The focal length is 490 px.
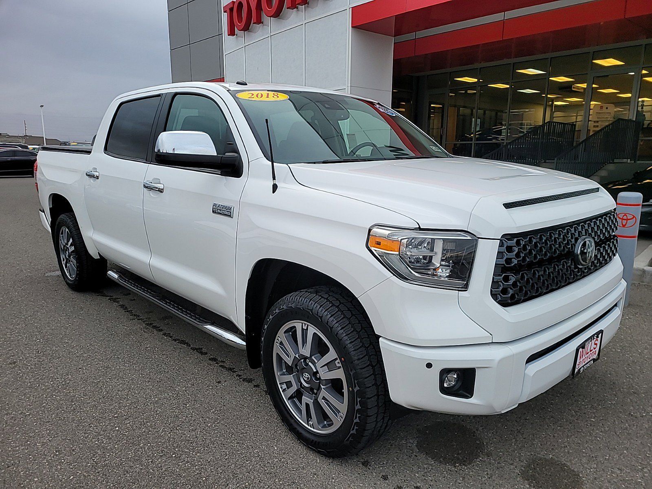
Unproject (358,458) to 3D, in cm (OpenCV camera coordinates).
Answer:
(17, 111, 254)

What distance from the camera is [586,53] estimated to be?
579 inches

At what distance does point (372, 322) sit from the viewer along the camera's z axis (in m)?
2.15

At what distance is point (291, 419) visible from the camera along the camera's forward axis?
265 cm

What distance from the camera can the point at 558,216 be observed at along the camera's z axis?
227cm

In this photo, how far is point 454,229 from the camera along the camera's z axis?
2.02 metres

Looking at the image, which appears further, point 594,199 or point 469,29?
point 469,29

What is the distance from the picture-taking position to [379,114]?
385cm

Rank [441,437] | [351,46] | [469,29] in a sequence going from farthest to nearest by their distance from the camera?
[469,29] → [351,46] → [441,437]

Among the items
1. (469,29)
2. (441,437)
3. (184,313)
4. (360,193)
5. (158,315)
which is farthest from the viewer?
(469,29)

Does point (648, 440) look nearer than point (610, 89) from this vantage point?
Yes

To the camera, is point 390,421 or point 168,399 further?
point 168,399

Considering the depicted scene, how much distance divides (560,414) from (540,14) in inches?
439

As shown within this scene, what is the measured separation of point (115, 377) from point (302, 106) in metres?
2.26

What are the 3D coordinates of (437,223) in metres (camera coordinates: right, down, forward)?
(0.46, -0.09, 2.03)

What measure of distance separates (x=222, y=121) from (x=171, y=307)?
4.40 ft

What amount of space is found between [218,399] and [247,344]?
19.5 inches

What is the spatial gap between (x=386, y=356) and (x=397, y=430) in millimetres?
910

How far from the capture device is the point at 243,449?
260 centimetres

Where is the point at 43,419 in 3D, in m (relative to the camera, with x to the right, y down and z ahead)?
(-1.65, 1.02, 2.85)

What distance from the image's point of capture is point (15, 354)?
3.74 m

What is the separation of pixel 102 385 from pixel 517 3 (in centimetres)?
938

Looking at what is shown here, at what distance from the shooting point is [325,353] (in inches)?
97.6
